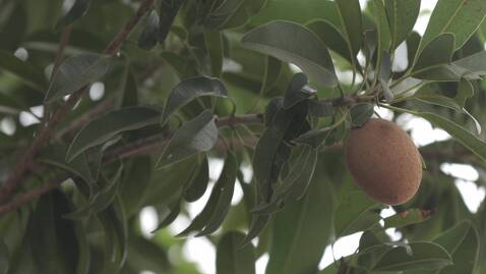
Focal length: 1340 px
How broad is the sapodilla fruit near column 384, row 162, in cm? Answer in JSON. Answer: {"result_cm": 5.1}
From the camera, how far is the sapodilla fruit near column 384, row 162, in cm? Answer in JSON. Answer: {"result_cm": 97.0}
